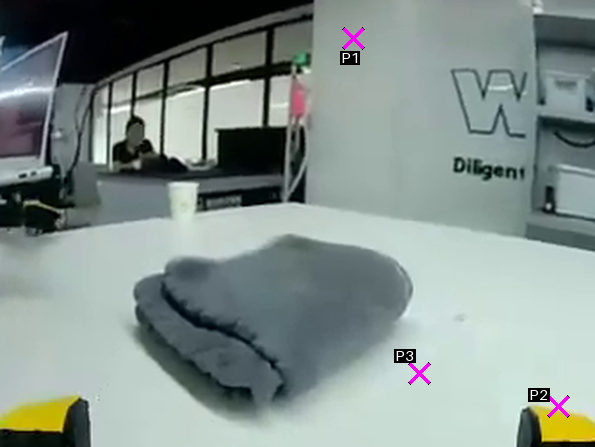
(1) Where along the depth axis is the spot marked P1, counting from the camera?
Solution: 265 centimeters
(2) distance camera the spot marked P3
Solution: 26 centimeters
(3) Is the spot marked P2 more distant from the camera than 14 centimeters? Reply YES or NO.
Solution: YES
